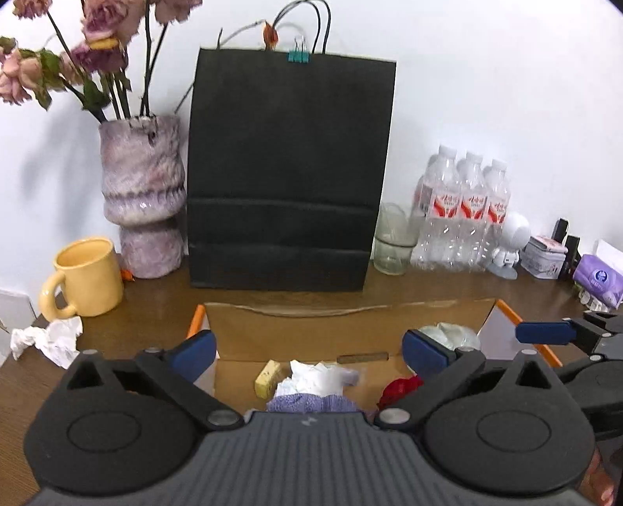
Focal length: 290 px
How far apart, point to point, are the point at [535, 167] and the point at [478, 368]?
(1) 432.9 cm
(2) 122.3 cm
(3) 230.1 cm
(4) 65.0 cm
(4)
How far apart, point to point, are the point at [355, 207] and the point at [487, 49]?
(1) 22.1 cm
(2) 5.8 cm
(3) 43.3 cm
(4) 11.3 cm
(3)
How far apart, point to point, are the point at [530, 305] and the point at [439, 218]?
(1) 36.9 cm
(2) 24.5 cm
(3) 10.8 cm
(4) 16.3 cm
(2)
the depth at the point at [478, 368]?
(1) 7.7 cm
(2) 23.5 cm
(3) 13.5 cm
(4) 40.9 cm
(1)
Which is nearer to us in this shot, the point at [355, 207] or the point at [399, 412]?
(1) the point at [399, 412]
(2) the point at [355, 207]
(1)
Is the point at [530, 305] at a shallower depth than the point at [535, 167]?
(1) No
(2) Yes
(2)
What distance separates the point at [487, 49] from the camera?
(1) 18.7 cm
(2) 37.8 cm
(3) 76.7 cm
(2)
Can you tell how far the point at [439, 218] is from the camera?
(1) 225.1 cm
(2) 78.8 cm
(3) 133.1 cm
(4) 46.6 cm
(4)
